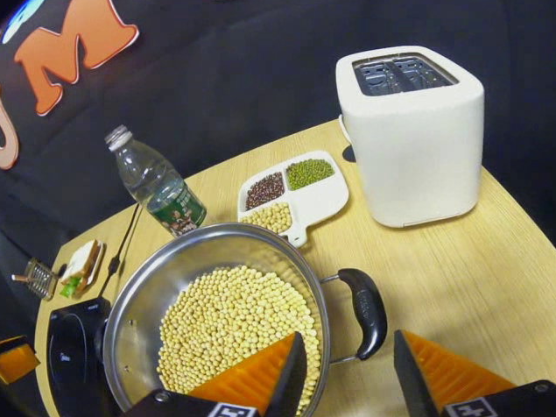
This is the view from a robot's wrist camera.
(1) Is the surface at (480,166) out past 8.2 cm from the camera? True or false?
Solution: True
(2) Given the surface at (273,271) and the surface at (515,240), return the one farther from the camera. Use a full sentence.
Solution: Between the surface at (515,240) and the surface at (273,271), the one that lies farther from the camera is the surface at (273,271).
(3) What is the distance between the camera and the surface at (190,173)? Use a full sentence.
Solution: The range from the camera to the surface at (190,173) is 67.1 cm.
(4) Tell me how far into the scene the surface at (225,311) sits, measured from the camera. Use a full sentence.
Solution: The camera sees the surface at (225,311) at a depth of 28.9 cm.
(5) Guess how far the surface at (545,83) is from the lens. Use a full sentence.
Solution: From the viewpoint of this photo, the surface at (545,83) is 34.5 cm away.
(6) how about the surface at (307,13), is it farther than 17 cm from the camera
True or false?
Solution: True
